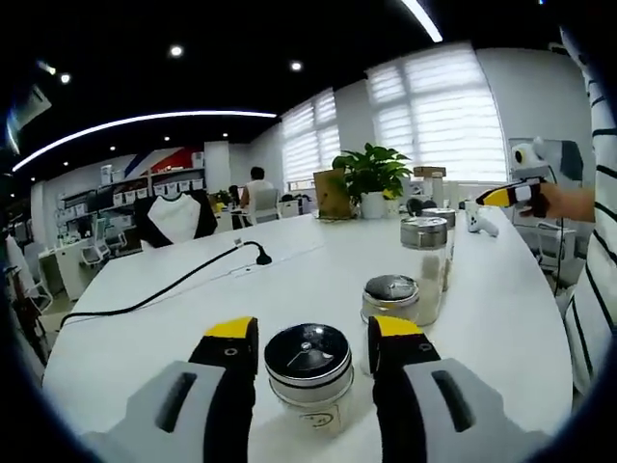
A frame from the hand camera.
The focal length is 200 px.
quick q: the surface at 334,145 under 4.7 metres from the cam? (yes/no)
Yes.
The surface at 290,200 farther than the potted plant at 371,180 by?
From the camera, the surface at 290,200 is more distant than the potted plant at 371,180 by 2.62 metres.
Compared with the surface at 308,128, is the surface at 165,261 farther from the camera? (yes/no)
No.
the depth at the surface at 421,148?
Seen from the camera, the surface at 421,148 lies at a depth of 2.07 metres.
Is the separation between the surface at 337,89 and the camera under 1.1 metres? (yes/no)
No.
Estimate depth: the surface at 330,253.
The distance between the camera and the surface at 330,253 comes out to 0.51 metres.
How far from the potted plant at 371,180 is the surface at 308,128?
The 3D distance between the surface at 308,128 and the potted plant at 371,180 comes to 3.08 metres.
